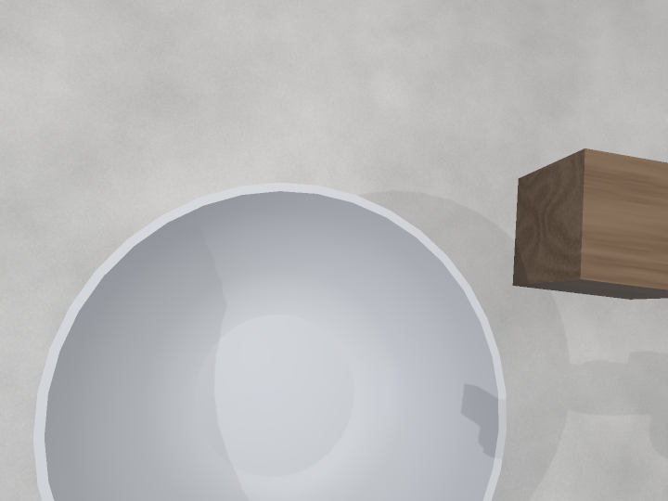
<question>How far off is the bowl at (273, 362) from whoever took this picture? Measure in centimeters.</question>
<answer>22.2 cm</answer>
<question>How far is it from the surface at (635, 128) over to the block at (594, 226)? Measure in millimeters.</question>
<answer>100 mm</answer>
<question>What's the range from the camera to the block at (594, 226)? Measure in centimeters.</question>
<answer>20.8 cm</answer>
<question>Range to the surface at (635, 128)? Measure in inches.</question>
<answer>10.8 in</answer>
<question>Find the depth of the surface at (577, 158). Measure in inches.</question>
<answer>8.5 in</answer>
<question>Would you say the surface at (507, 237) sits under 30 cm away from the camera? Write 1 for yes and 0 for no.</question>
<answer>1</answer>
